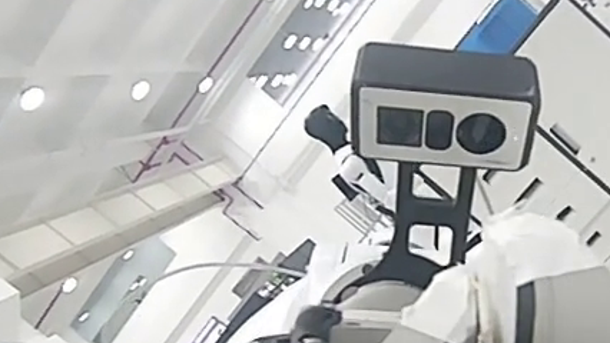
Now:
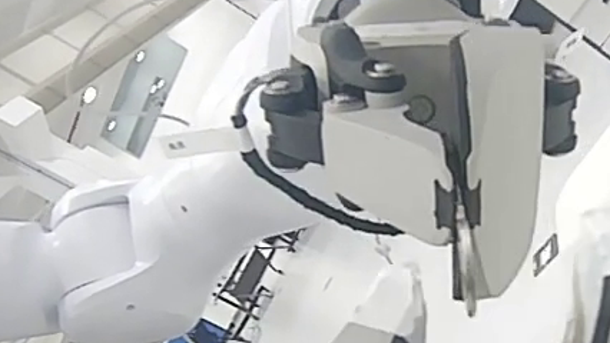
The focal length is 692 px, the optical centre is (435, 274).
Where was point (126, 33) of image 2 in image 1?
[120, 232]
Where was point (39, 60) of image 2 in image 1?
[28, 247]
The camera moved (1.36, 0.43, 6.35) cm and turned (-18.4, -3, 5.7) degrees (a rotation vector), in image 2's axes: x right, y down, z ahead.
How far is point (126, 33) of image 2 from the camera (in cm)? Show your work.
Match in image 1: (120, 232)
Lens distortion: too large to triangulate
Estimated depth ≈ 587.4 cm
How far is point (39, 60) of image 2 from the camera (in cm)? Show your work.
Match in image 1: (28, 247)
Lens distortion: too large to triangulate
Estimated depth ≈ 548.1 cm
